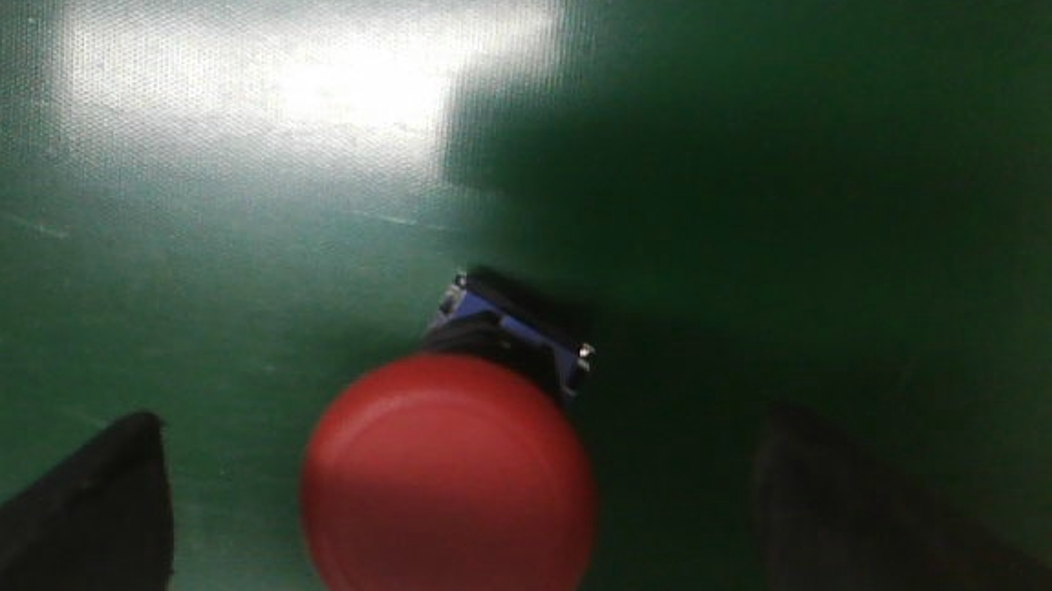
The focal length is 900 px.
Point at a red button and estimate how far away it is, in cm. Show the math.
Location: (449, 496)
Opposite edges: (302, 496), (596, 510)
Apparent size = √((596 - 302)² + (510 - 496)²) = 294 px
Actual size ≈ 3.7 cm
Depth = focal length · actual size / apparent size = 900 · 3.7 / 294 = 11.3 cm
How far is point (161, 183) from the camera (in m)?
0.189
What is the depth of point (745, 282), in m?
0.180
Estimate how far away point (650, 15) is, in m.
0.178
